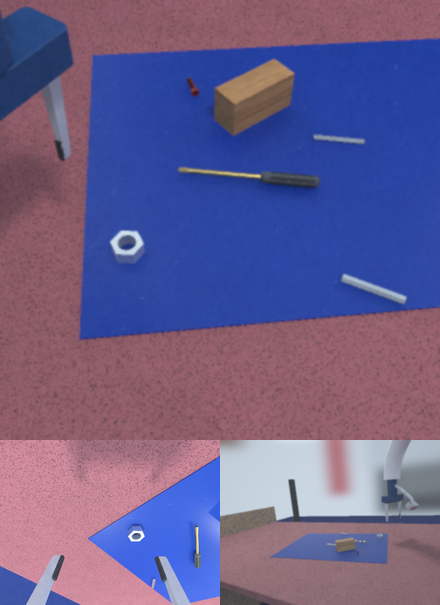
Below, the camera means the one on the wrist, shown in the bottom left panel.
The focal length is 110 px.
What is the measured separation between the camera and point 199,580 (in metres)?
0.329

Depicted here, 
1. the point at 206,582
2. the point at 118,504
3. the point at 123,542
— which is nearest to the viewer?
the point at 118,504

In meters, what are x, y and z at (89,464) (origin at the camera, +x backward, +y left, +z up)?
(-0.143, 0.026, 0.073)

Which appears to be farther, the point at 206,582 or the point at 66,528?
the point at 206,582

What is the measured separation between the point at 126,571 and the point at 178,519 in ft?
0.614

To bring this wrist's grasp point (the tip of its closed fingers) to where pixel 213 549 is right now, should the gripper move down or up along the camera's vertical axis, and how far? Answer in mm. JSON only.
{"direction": "down", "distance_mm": 27}

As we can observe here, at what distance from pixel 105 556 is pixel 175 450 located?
0.735 feet

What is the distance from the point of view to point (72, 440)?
0.418 feet

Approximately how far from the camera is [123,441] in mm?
128

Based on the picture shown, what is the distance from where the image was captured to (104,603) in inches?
17.64

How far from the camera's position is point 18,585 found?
1895mm

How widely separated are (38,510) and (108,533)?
0.125 metres

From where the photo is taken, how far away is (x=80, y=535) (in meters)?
0.218

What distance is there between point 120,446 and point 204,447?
3.95 inches

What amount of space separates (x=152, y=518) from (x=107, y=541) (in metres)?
0.096

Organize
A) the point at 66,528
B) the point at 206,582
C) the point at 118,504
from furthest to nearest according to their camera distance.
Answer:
1. the point at 206,582
2. the point at 66,528
3. the point at 118,504

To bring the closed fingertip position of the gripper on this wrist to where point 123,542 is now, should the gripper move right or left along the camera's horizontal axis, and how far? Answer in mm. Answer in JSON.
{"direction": "right", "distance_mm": 27}

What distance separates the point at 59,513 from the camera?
0.188 metres

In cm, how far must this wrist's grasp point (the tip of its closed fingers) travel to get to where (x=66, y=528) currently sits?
13.3

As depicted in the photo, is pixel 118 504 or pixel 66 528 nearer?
pixel 118 504

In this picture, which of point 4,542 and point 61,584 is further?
point 61,584

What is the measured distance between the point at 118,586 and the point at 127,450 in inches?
14.34

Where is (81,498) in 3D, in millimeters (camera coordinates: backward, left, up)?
(-171, 44, 36)

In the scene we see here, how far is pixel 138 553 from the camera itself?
25.0cm

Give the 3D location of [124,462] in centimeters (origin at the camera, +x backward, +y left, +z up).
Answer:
(-14.1, -1.8, 7.5)

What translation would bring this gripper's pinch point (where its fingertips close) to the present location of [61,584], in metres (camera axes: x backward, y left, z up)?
(-0.239, 0.148, -0.157)

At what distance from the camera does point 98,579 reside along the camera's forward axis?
12.76 inches
